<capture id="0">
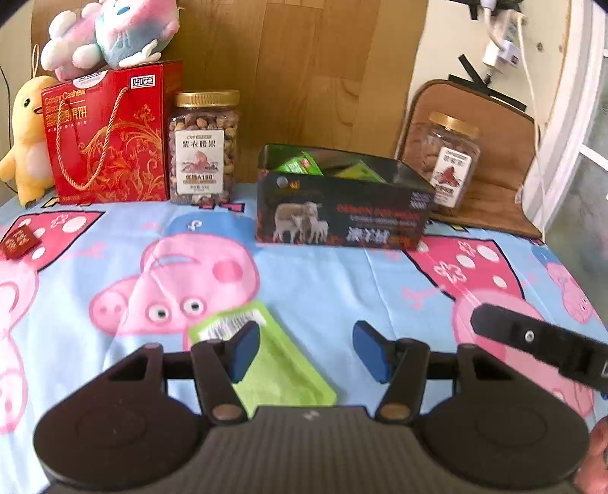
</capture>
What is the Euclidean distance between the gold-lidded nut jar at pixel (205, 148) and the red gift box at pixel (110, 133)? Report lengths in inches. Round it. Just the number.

5

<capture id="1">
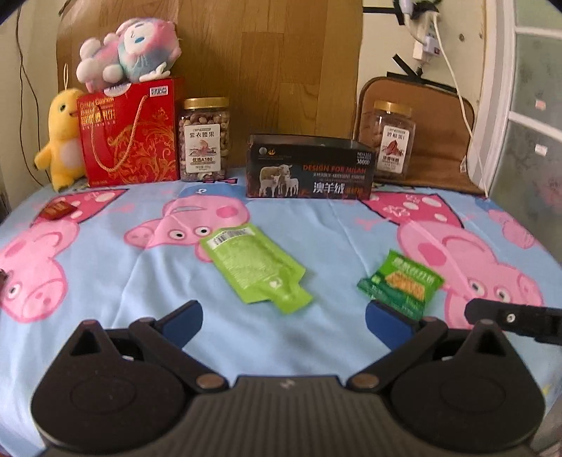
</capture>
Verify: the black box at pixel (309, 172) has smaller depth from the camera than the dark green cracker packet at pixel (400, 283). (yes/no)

No

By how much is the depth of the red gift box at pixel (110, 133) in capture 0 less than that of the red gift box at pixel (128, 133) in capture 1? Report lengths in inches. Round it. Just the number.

4

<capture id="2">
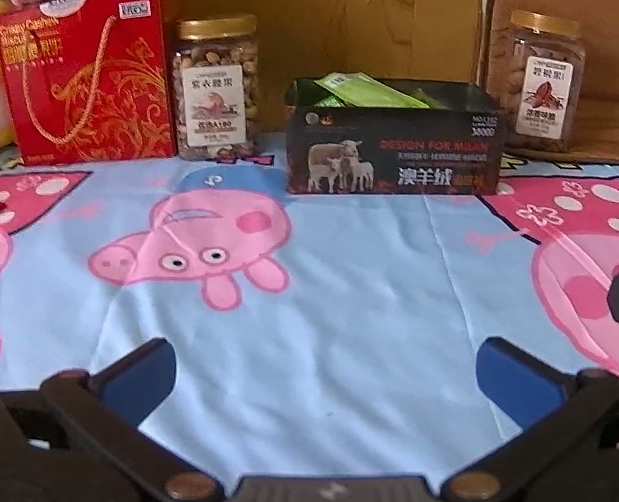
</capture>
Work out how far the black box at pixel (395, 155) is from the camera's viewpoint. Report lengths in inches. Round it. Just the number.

16

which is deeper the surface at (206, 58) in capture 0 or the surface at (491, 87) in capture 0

surface at (491, 87) in capture 0

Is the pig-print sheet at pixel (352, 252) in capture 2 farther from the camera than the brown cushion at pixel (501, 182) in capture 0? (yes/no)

No

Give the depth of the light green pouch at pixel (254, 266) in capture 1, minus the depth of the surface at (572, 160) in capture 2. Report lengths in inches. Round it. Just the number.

-10

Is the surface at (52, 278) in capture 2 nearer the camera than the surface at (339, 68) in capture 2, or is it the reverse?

surface at (52, 278) in capture 2

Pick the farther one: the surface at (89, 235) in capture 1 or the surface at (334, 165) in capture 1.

surface at (334, 165) in capture 1

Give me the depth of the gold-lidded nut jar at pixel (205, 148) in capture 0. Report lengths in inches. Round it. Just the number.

12

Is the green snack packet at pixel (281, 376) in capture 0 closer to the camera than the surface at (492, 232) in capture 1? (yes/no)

Yes

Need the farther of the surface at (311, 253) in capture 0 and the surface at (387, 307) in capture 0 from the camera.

surface at (311, 253) in capture 0

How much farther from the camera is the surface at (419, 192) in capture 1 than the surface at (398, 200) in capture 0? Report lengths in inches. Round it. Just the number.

7

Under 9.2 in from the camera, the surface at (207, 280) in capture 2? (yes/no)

No

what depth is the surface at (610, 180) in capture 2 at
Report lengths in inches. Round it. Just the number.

18

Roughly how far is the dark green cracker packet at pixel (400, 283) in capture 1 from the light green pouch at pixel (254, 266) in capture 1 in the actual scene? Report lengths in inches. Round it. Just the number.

5

